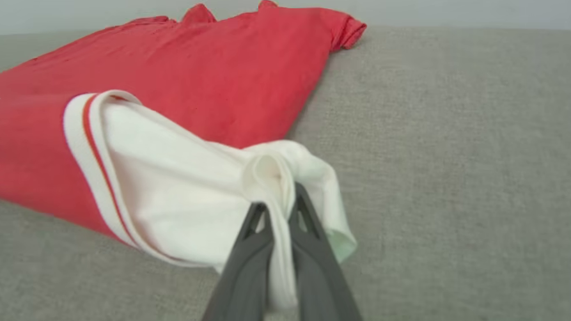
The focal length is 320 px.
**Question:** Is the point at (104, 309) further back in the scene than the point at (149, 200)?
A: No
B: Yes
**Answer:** B: Yes

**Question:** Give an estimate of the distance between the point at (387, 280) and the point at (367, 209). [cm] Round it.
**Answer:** 4 cm.

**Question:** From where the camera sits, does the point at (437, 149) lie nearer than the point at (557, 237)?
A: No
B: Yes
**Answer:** A: No

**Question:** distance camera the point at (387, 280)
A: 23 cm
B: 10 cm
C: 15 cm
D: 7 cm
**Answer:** C: 15 cm

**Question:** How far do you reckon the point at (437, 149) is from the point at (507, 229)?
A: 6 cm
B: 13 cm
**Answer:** A: 6 cm

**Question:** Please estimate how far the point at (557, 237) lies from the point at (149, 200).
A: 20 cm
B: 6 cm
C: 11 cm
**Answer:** A: 20 cm

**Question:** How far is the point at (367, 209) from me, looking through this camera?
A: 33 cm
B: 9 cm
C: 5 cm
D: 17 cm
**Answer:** D: 17 cm

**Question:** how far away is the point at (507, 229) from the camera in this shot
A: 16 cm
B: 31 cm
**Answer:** A: 16 cm

